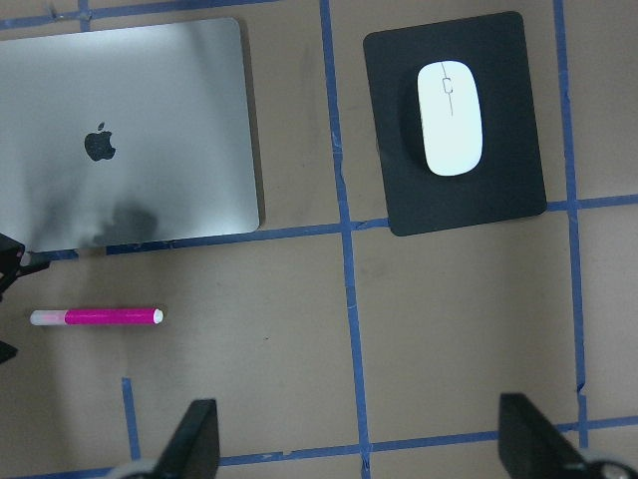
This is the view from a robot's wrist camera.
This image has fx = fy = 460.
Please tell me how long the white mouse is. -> around 11.2 cm
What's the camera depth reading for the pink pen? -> around 47.1 cm
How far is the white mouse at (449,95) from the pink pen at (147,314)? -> around 37.2 cm
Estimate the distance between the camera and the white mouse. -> around 45.3 cm
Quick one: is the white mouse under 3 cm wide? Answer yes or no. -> no
